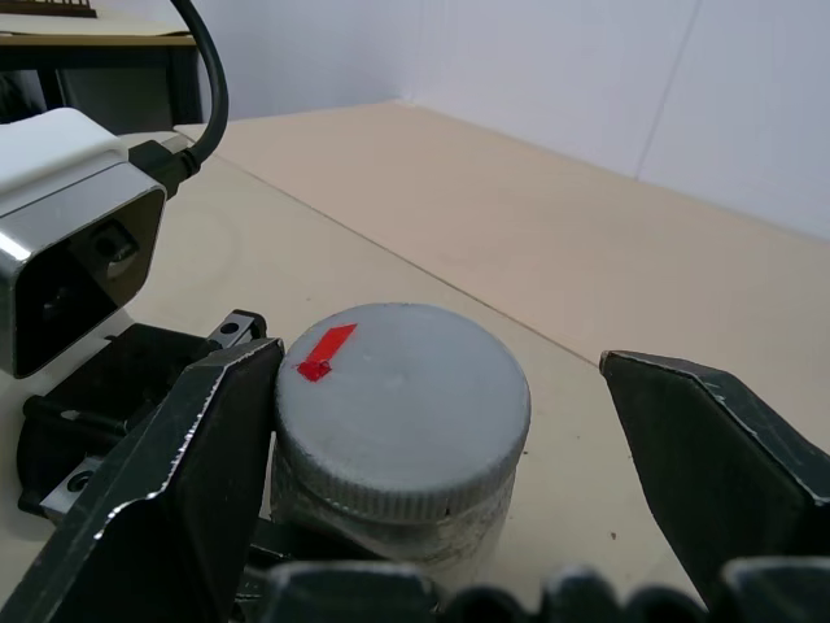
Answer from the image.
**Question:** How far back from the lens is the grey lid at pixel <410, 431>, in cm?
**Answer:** 8.4 cm

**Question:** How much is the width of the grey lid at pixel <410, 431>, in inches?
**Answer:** 1.7 in

